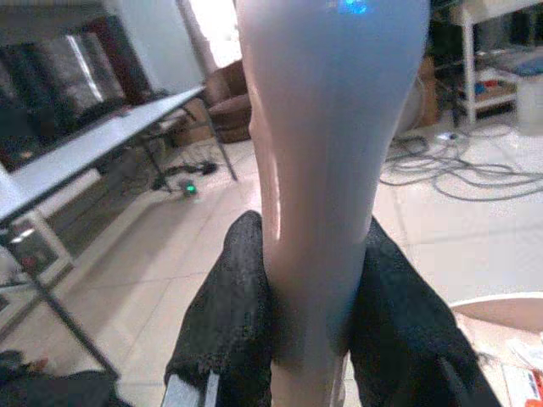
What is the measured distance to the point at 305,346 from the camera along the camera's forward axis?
71 mm

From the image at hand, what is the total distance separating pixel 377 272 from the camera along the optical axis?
0.068 meters

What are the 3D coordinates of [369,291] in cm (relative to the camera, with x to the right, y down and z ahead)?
(1.9, 1.7, 6.9)

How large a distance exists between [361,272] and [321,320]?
12 mm

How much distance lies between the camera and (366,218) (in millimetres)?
61

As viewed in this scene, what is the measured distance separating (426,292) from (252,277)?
3.4 cm

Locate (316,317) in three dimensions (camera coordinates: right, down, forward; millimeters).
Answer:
(8, 22, 67)

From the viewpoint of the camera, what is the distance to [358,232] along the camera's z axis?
2.35 inches

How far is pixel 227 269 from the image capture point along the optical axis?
0.068 m

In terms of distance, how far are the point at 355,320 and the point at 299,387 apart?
2.0cm

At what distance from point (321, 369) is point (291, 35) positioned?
0.066 meters

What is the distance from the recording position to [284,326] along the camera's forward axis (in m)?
0.070

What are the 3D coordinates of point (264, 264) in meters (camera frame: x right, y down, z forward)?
(-0.002, 0.012, 0.069)

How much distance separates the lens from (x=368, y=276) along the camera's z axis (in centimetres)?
7.0

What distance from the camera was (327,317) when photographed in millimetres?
67

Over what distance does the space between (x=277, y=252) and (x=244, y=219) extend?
2.2 cm

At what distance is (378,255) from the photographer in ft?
0.236

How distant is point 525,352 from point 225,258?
1.807ft
